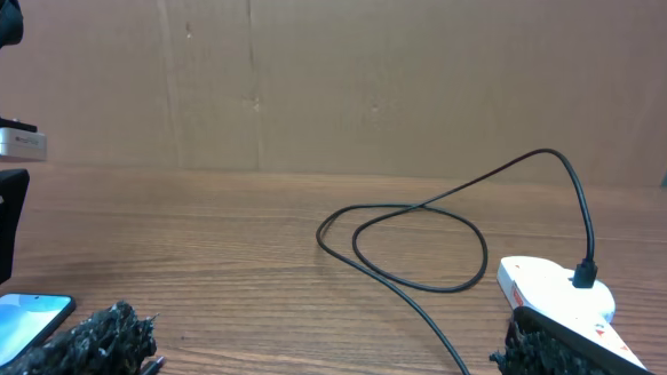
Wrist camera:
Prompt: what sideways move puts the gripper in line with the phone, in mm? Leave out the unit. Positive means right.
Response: -275

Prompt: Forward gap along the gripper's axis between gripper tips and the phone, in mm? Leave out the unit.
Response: 172

